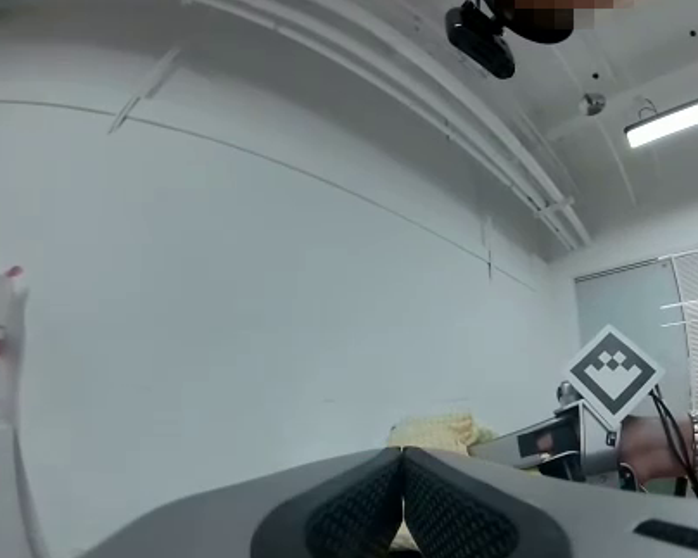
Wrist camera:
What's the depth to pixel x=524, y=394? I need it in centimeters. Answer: 174.4
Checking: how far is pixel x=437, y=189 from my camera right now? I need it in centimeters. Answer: 192.4
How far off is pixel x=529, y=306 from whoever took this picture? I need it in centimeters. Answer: 214.2
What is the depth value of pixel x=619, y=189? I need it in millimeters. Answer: 1983
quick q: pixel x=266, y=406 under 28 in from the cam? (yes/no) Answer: No
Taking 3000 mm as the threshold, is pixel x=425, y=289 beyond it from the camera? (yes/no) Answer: No
